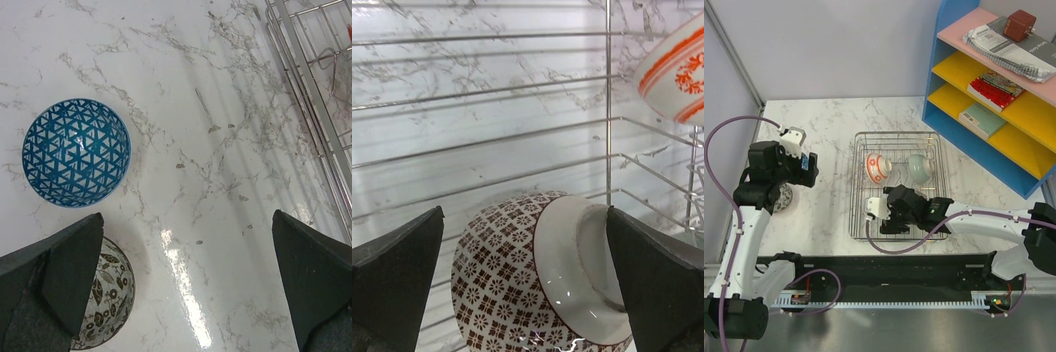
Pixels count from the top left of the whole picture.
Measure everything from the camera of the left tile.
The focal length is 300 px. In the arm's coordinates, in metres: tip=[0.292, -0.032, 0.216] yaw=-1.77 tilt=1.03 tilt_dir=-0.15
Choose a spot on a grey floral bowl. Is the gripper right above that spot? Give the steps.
Grey floral bowl: at (107, 301)
Spot straight below the gripper: (203, 223)
Gap right in the picture: about -0.108 m
Gap up in the picture: about -0.088 m
Picture right, in the arm's axes = (cos(yaw), sin(yaw)) = (cos(-1.77), sin(-1.77)) = (-0.198, -0.980)
Picture up, in the arm's axes = (-sin(yaw), cos(yaw)) = (0.980, -0.198)
Move = gap right * picture right + gap up * picture up = -0.108 * (-0.198, -0.980) + (-0.088) * (0.980, -0.198) = (-0.065, 0.123) m
New position = tip + move = (0.292, -0.032) + (-0.065, 0.123) = (0.227, 0.091) m
Distance to move = sqrt((-0.065)^2 + 0.123^2) = 0.139 m
Lined up (within 0.02 m)? 0.139 >= 0.02, so no
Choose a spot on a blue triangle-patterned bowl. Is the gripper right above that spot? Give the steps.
Blue triangle-patterned bowl: at (76, 152)
Spot straight below the gripper: (203, 223)
Gap right in the picture: about -0.152 m
Gap up in the picture: about 0.085 m
Picture right, in the arm's axes = (cos(yaw), sin(yaw)) = (cos(-1.77), sin(-1.77)) = (-0.198, -0.980)
Picture up, in the arm's axes = (-sin(yaw), cos(yaw)) = (0.980, -0.198)
Move = gap right * picture right + gap up * picture up = -0.152 * (-0.198, -0.980) + 0.085 * (0.980, -0.198) = (0.113, 0.132) m
New position = tip + move = (0.292, -0.032) + (0.113, 0.132) = (0.405, 0.100) m
Distance to move = sqrt(0.113^2 + 0.132^2) = 0.174 m
Lined up (within 0.02 m)? 0.174 >= 0.02, so no
